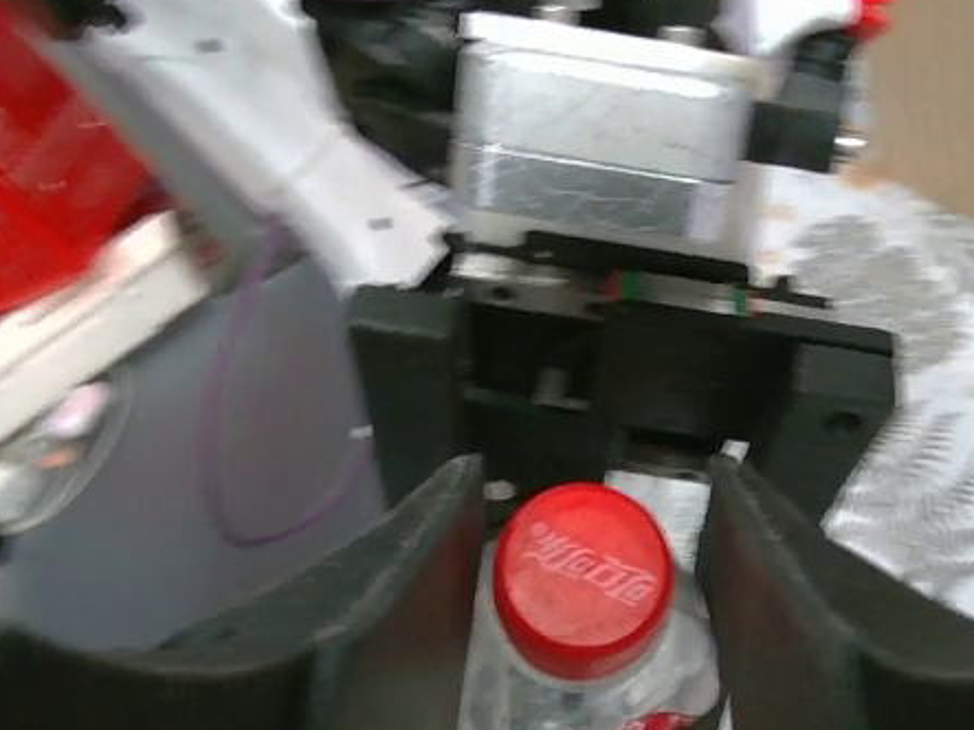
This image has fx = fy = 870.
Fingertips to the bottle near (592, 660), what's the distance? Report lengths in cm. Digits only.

3.1

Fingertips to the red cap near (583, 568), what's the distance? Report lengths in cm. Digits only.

1.7

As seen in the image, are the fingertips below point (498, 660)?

no

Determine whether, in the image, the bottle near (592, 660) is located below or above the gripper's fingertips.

below

